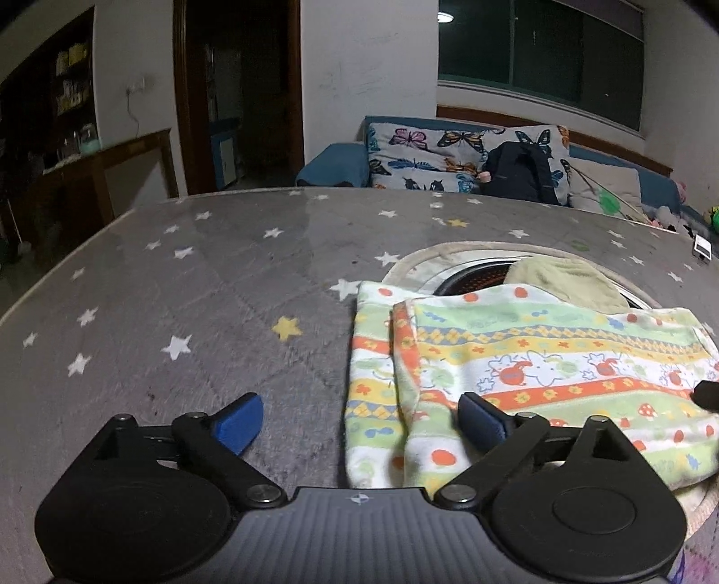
Q1. Measure the straight-line distance from the dark backpack @ 521,172 to the grey star-patterned table @ 202,305.
A1. ~1.54 metres

Q2. Distance from camera to the grey star-patterned table @ 202,305: does it exceed 0.6 metres?
A2. no

Q3. Is the dark backpack @ 521,172 nearer to the camera than the surface at 499,249, or the other way round?
A3. the surface at 499,249

Q4. Give me the depth of the surface at 590,126.
A4. ~1.86 metres

Q5. The surface at 413,342 is how far from the surface at 446,47?
A5. ~2.86 metres

Q6. Check: the surface at 446,47 nearer than 0.99 metres to camera?
A6. no

